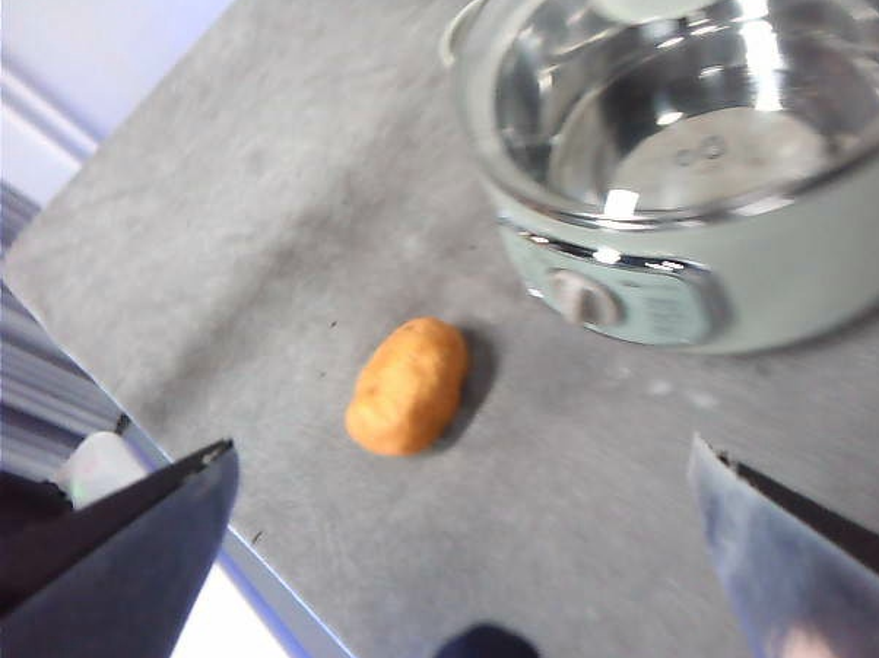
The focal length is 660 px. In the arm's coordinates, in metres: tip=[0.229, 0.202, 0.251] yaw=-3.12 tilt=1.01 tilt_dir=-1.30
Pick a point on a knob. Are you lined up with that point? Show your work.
Knob: at (581, 299)
Where the gripper would land if it went straight down: (652, 640)
Offset right in the picture ≈ -0.001 m
Offset up in the picture ≈ 0.136 m
Picture right, in the arm's axes = (cos(yaw), sin(yaw)) = (cos(-3.12), sin(-3.12)) = (-1.000, -0.022)
Picture up, in the arm's axes = (-sin(yaw), cos(yaw)) = (0.022, -1.000)
Move = offset right · picture right + offset up · picture up = -0.001 · (-1.000, -0.022) + 0.136 · (0.022, -1.000) = (0.004, -0.136) m
Goal = tip + move = (0.229, 0.202) + (0.004, -0.136) = (0.233, 0.066) m
Length of the move = √(0.004² + (-0.136)²) = 0.136 m
Lined up (within 0.02 m)? 0.136 ≥ 0.02, so no
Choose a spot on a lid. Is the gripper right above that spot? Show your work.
Lid: at (682, 102)
Where the gripper would land if it went straight down: (652, 640)
Offset right in the picture ≈ 0.068 m
Offset up in the picture ≈ 0.310 m
Picture right, in the arm's axes = (cos(yaw), sin(yaw)) = (cos(-3.12), sin(-3.12)) = (-1.000, -0.022)
Picture up, in the arm's axes = (-sin(yaw), cos(yaw)) = (0.022, -1.000)
Move = offset right · picture right + offset up · picture up = 0.068 · (-1.000, -0.022) + 0.310 · (0.022, -1.000) = (-0.061, -0.311) m
Goal = tip + move = (0.229, 0.202) + (-0.061, -0.311) = (0.168, -0.109) m
Length of the move = √((-0.061)² + (-0.311)²) = 0.317 m
Lined up (within 0.02 m)? 0.317 ≥ 0.02, so no
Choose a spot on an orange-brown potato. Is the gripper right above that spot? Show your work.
Orange-brown potato: at (406, 394)
Where the gripper would land if it went straight down: (652, 640)
Offset right in the picture ≈ -0.116 m
Offset up in the picture ≈ 0.128 m
Picture right, in the arm's axes = (cos(yaw), sin(yaw)) = (cos(-3.12), sin(-3.12)) = (-1.000, -0.022)
Picture up, in the arm's axes = (-sin(yaw), cos(yaw)) = (0.022, -1.000)
Move = offset right · picture right + offset up · picture up = -0.116 · (-1.000, -0.022) + 0.128 · (0.022, -1.000) = (0.119, -0.125) m
Goal = tip + move = (0.229, 0.202) + (0.119, -0.125) = (0.348, 0.077) m
Length of the move = √(0.119² + (-0.125)²) = 0.173 m
Lined up (within 0.02 m)? 0.173 ≥ 0.02, so no
